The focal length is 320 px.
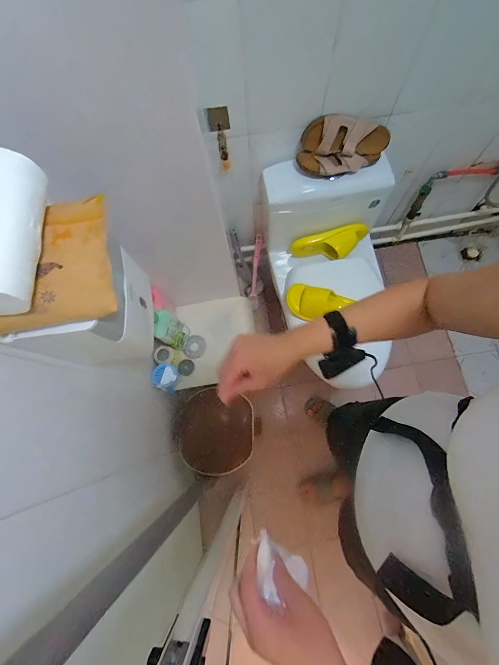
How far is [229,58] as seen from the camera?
25.42 inches

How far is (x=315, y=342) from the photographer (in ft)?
1.485

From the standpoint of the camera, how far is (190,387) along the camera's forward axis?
108.9 cm

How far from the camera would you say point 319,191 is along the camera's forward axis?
2.979 ft

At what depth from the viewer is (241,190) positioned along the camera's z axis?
1017 mm

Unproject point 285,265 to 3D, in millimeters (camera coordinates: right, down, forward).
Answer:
(137, -256, 1184)

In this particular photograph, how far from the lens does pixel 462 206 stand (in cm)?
127.0

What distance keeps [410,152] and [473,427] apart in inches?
40.44

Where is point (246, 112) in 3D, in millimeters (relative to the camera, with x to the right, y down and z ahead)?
(-6, -544, 757)

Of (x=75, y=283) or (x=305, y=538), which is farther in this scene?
(x=305, y=538)

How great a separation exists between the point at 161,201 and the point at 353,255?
66.0cm

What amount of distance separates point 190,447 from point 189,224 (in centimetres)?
73.3

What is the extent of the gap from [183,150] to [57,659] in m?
0.990

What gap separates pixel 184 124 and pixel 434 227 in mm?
1167

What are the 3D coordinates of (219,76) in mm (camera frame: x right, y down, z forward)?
(-65, -567, 677)

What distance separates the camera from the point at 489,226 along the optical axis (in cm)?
141.3

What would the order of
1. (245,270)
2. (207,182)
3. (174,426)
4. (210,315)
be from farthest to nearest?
(245,270) > (210,315) > (174,426) > (207,182)

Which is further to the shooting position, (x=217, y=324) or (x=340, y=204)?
(x=217, y=324)

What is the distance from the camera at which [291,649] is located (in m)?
0.319

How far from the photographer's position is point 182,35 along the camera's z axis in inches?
23.98

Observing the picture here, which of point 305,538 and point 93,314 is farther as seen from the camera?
point 305,538

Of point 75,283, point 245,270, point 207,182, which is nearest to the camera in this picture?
point 75,283

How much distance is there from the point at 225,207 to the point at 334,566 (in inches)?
52.63
